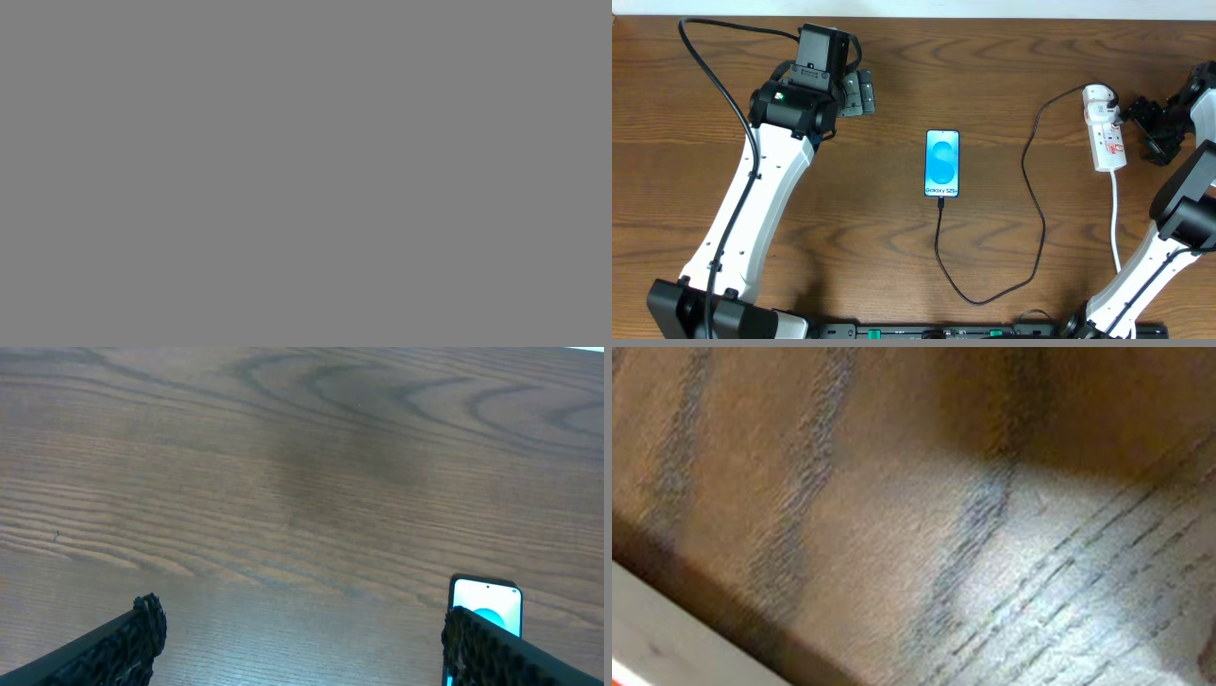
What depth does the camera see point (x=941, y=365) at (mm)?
88 millimeters
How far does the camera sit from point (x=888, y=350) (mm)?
87 millimeters
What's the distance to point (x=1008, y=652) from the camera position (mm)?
107 millimeters
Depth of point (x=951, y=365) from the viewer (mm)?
87 millimeters
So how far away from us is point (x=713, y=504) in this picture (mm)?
101 millimeters
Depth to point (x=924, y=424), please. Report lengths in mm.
92 millimeters
